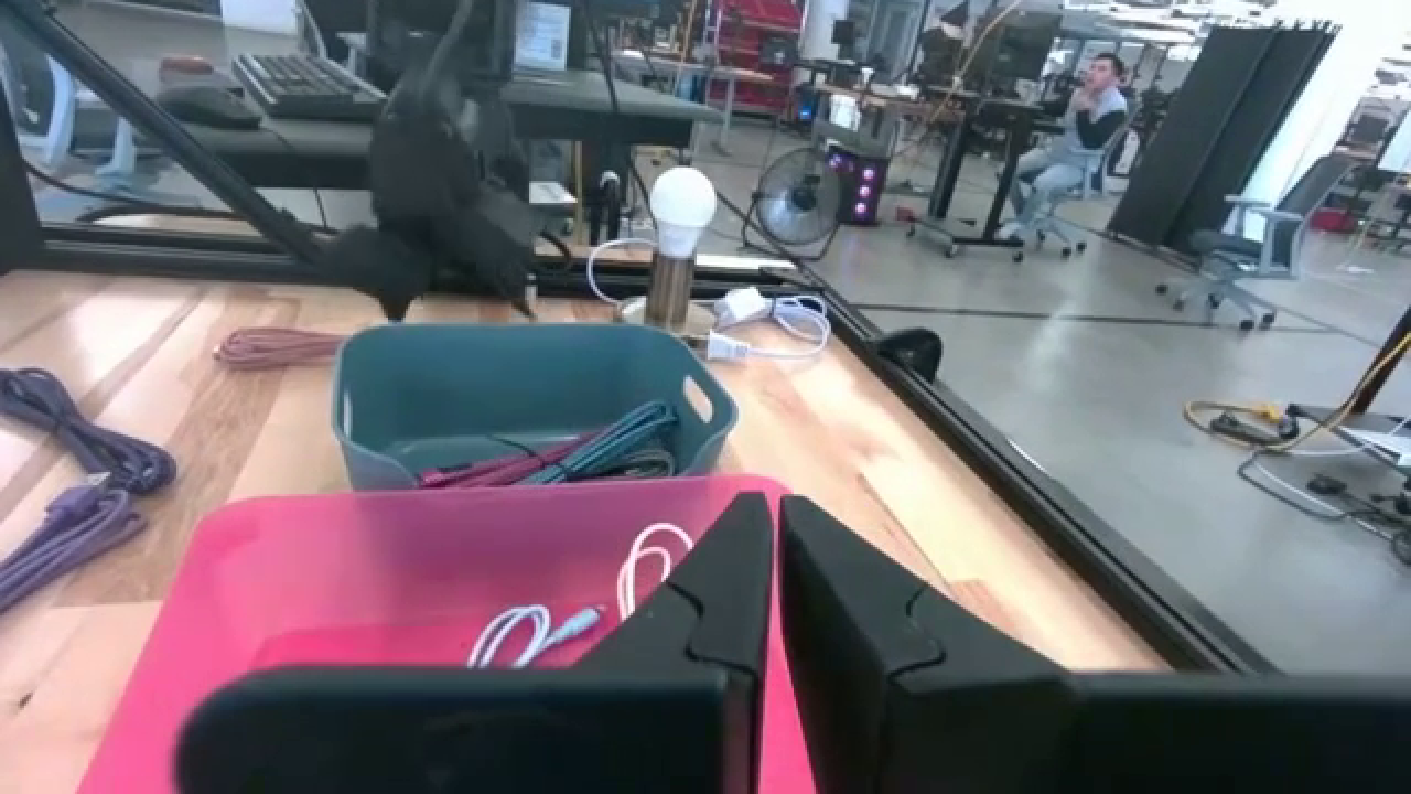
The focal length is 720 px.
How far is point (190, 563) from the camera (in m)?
0.270
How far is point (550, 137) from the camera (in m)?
1.036
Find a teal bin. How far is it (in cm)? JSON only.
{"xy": [468, 393], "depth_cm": 45.7}
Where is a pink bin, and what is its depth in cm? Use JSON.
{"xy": [349, 576], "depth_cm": 31.1}
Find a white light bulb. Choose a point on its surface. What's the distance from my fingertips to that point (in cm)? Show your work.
Where the fingertips would meet: pixel (776, 520), depth: about 10.9 cm
White light bulb: pixel (684, 190), depth: about 60.1 cm
Ahead = object depth - fingertip depth = 60.1 - 10.9 = 49.2 cm
Right of the fingertips: about -2.9 cm
Down from the fingertips: about -19.2 cm
Straight-line distance = sqrt(ahead^2 + right^2 + down^2) = sqrt(49.2^2 + (-2.9)^2 + (-19.2)^2) = 52.9 cm
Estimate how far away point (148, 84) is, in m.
0.822
